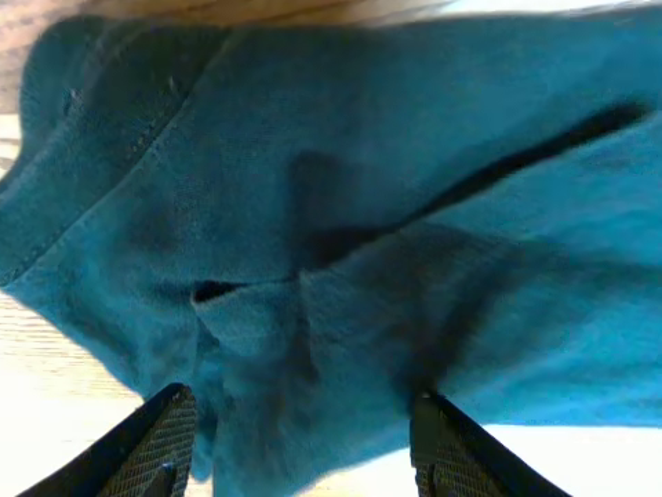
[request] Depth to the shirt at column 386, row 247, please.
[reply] 4.2 in
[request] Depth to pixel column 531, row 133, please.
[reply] 3.8 in
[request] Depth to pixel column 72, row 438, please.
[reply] 9.1 in
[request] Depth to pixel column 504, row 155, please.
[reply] 3.9 in
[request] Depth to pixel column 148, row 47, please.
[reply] 3.5 in
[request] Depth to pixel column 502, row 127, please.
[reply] 3.8 in
